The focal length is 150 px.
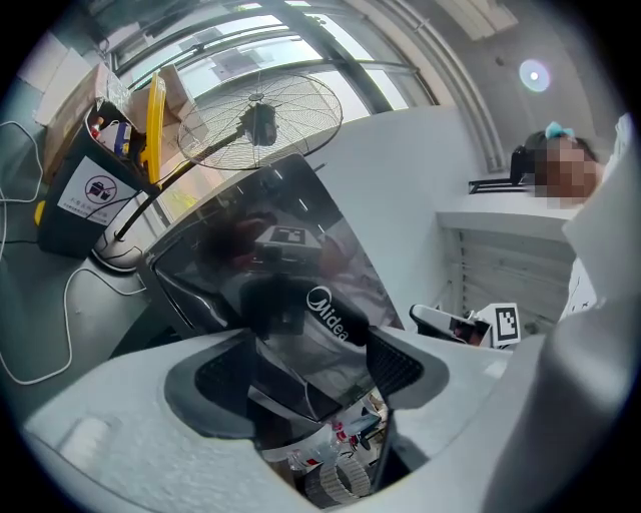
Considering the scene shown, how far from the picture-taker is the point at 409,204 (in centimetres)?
130.7

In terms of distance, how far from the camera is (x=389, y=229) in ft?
4.16

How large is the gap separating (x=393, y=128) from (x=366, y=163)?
1.902ft

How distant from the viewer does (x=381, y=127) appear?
107.8 cm

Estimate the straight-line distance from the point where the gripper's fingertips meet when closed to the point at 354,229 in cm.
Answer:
110.3

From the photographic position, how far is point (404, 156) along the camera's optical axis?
1.21 metres

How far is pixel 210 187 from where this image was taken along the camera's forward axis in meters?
0.91

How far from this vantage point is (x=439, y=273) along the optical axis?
169.6 cm

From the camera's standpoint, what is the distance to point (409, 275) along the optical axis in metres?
1.47

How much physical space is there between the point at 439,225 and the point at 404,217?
68.3 cm

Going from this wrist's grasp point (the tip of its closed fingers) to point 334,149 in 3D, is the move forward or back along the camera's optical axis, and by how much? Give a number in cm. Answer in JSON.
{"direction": "forward", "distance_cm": 88.0}

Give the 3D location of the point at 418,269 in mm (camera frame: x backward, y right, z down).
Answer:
(-1504, 1112, 169)

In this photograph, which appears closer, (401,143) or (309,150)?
(309,150)

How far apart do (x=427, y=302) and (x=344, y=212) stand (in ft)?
5.53

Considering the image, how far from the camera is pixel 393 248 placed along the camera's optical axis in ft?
4.33

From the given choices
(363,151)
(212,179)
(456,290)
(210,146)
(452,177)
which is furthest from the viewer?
(456,290)

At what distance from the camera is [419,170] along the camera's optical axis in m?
1.29

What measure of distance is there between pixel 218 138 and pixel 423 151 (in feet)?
6.19

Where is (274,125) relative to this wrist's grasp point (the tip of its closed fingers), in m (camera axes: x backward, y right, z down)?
(-0.513, -0.231, -0.712)

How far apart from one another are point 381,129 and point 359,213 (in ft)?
2.79

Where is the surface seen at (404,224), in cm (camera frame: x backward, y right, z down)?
(-132.1, 82.0, -27.8)

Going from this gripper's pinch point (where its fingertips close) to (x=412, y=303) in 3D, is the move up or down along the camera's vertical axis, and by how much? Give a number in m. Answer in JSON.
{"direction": "down", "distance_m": 0.532}

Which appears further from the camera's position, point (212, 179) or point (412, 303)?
point (412, 303)

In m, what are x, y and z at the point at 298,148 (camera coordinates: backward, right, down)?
(-0.908, -0.132, -0.720)

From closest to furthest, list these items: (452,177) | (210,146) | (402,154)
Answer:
(210,146), (402,154), (452,177)

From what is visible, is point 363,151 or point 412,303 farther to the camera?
point 412,303

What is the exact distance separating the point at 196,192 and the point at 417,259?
2122 millimetres
